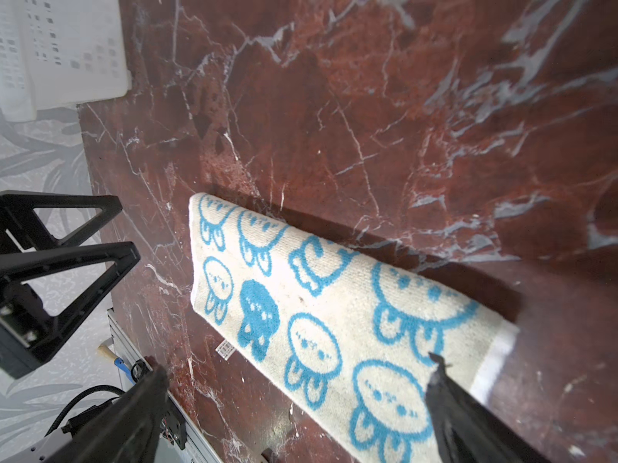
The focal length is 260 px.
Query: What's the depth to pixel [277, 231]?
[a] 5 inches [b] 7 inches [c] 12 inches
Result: b
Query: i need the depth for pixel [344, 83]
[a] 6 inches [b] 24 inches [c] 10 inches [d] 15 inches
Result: a
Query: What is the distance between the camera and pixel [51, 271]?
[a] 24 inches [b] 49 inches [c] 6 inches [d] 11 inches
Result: c
